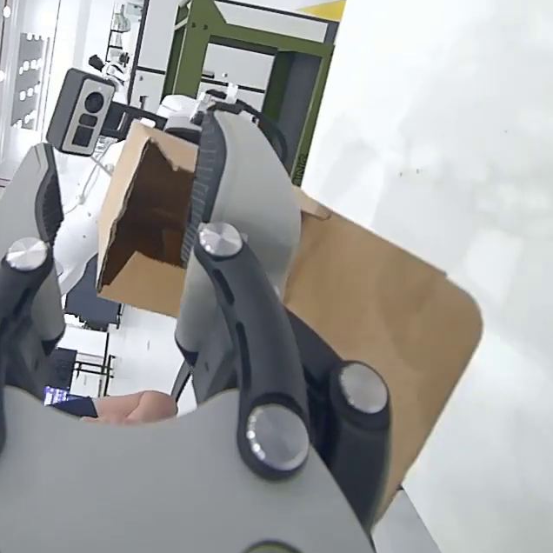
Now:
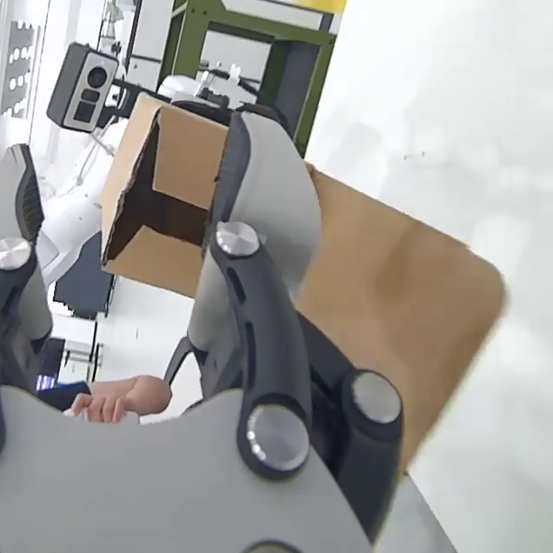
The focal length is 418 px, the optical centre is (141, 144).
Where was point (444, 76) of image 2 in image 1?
[437, 92]
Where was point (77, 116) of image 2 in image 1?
[76, 140]
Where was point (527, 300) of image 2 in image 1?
[518, 319]
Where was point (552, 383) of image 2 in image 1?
[545, 404]
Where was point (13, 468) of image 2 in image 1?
on the gripper
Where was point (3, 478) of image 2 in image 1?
on the gripper
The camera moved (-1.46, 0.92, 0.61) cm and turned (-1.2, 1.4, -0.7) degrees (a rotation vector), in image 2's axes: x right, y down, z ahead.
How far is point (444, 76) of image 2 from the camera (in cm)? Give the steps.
Match in image 1: (437, 92)
Lens distortion: too large to triangulate
Estimated depth ≈ 36.4 cm
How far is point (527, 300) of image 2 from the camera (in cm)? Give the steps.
Match in image 1: (518, 319)
Lens distortion: too large to triangulate
Estimated depth ≈ 26.1 cm
